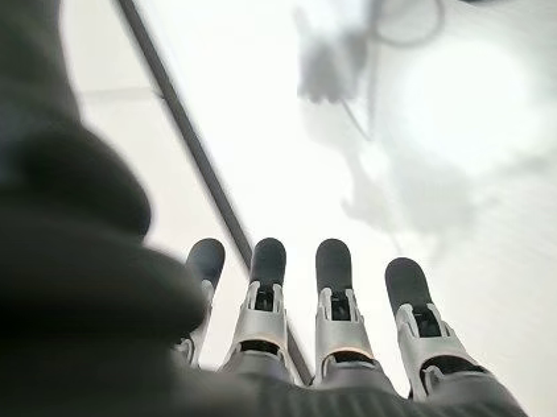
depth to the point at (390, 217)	597 mm
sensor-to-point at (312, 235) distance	635 mm
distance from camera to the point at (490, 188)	545 mm
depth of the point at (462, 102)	530 mm
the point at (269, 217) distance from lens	643 mm
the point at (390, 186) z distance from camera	587 mm
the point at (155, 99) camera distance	552 mm
